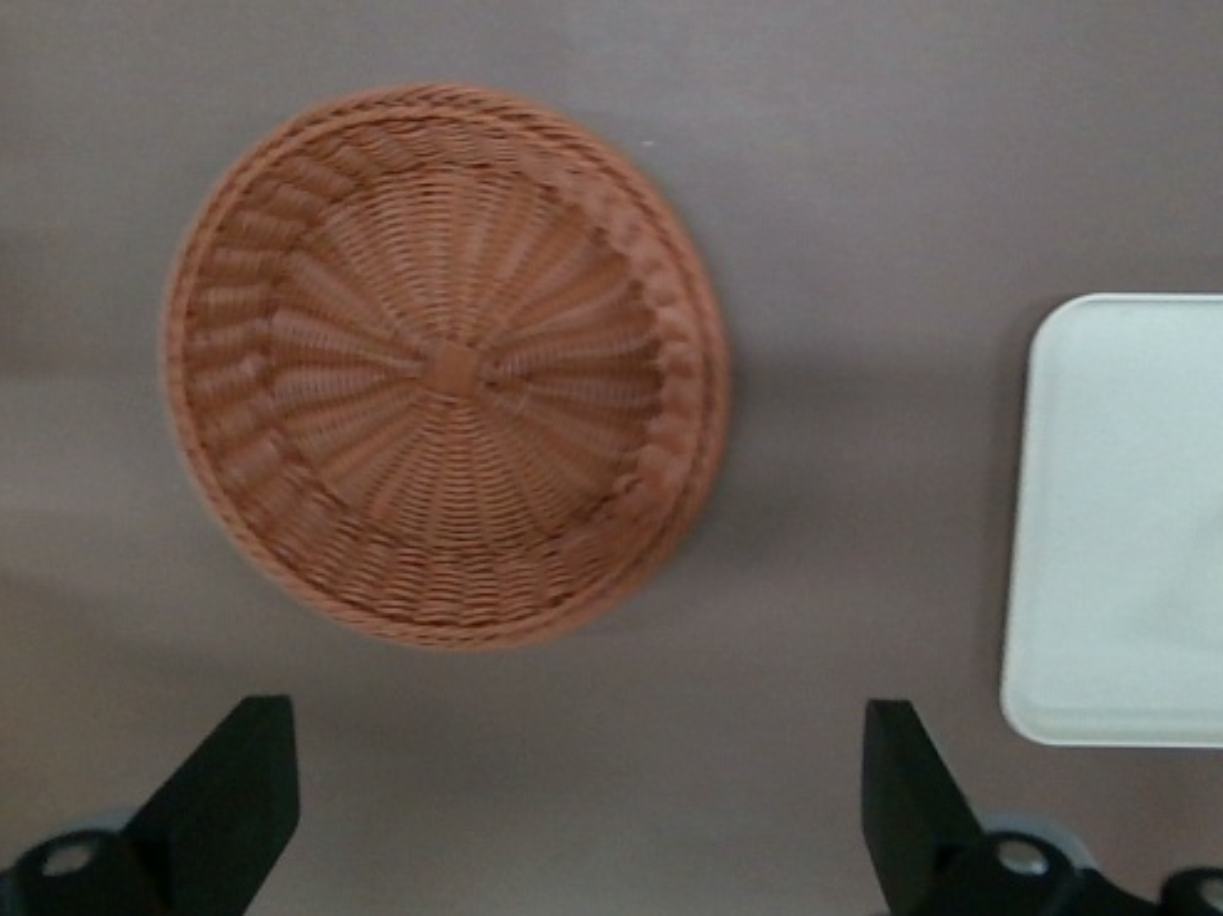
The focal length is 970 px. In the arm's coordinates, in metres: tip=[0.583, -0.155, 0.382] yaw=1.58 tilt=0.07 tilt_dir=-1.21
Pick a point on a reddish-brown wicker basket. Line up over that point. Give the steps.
Reddish-brown wicker basket: at (445, 366)
Spot straight below the gripper: (674, 378)
Offset right in the picture ≈ -0.127 m
Offset up in the picture ≈ 0.003 m
Picture right, in the arm's axes = (cos(yaw), sin(yaw)) = (cos(1.58), sin(1.58)) = (-0.009, 1.000)
Picture up, in the arm's axes = (-sin(yaw), cos(yaw)) = (-1.000, -0.009)
Move = offset right × picture right + offset up × picture up = -0.127 × (-0.009, 1.000) + 0.003 × (-1.000, -0.009) = (-0.002, -0.127) m
New position = tip + move = (0.583, -0.155) + (-0.002, -0.127) = (0.581, -0.282) m
Length of the move = √((-0.002)² + (-0.127)²) = 0.127 m
Lined up before the move (within 0.02 m)? 0.127 ≥ 0.02, so no
